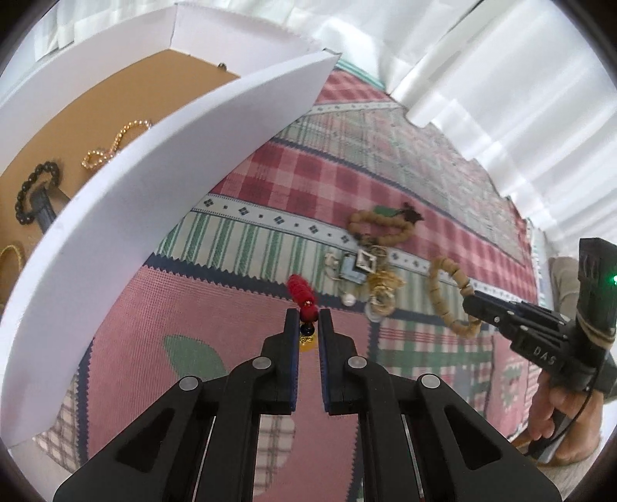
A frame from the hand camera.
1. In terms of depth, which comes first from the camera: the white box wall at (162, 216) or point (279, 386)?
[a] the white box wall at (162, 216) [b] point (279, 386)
b
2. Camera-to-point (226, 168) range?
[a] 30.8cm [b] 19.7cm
b
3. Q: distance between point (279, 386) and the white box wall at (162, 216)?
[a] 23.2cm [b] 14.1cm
b
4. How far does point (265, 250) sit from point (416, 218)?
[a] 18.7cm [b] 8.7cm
a
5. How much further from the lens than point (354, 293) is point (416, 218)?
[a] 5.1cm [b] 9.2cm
a
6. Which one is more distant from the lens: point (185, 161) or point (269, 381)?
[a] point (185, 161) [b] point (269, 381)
a
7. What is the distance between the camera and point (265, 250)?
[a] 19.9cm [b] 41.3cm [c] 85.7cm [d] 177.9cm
a
